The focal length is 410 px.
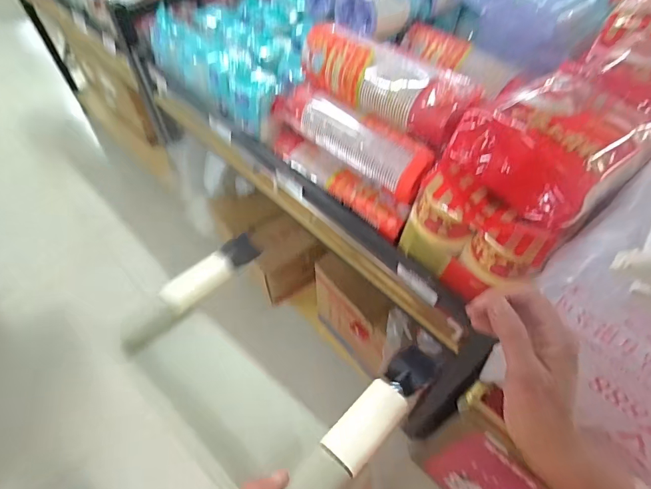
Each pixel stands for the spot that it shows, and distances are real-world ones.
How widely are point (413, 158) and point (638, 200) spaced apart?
354 millimetres

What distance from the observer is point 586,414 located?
527mm

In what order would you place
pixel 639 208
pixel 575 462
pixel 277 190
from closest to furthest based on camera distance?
pixel 575 462
pixel 639 208
pixel 277 190

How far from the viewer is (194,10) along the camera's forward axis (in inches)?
50.13

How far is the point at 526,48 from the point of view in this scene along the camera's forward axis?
3.337 feet

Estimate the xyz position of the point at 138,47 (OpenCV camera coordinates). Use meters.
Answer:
(-0.553, -0.581, 1.200)

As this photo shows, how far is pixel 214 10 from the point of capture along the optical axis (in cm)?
124.0

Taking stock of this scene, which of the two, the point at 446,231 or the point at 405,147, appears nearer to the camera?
the point at 446,231

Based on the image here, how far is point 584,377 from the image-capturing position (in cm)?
50.4

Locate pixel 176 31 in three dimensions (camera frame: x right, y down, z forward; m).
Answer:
(-0.406, -0.578, 1.105)

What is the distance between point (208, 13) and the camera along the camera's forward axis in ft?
4.045

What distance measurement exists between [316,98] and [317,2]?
419 millimetres

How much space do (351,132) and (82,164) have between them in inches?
74.91

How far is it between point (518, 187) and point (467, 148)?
0.103 meters

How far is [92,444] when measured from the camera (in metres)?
1.430

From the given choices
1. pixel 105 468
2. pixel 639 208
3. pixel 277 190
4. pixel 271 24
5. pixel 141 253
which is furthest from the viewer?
pixel 141 253

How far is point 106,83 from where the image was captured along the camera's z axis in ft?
6.135

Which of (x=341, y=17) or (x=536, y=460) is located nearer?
(x=536, y=460)

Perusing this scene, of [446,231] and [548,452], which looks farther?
[446,231]

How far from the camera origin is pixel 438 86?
2.448ft

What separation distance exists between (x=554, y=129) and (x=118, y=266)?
1.628 m

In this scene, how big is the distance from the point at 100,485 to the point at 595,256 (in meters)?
1.638

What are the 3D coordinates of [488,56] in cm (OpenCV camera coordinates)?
(45.2, -51.8, 112.4)
